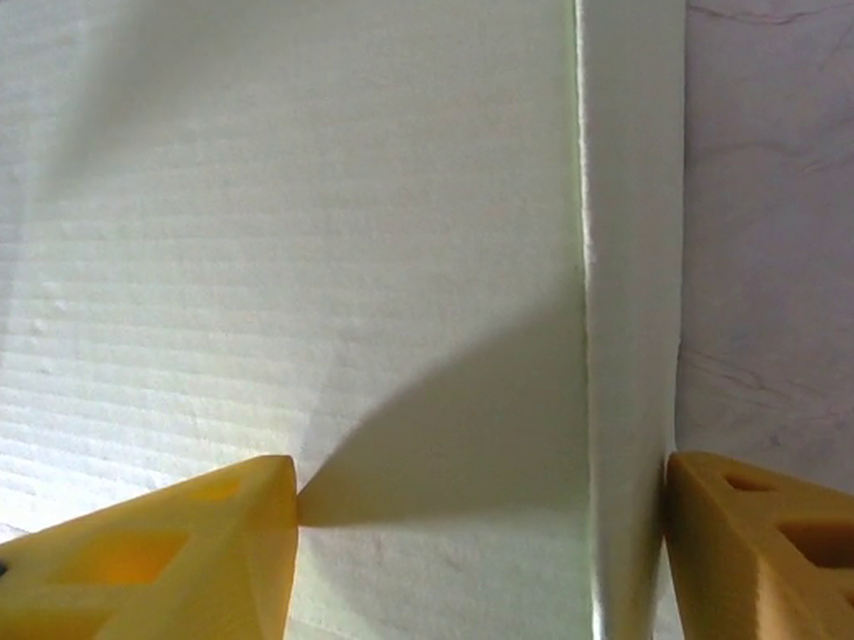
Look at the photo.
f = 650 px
How far must I translate sideways so my jaws align with the narrow folded strip seen at x=627, y=178? A rough figure will do.
right by 16 millimeters

Up or down, in the image from the gripper's camera, to point the fingers at the narrow folded strip seen at x=627, y=178?
up

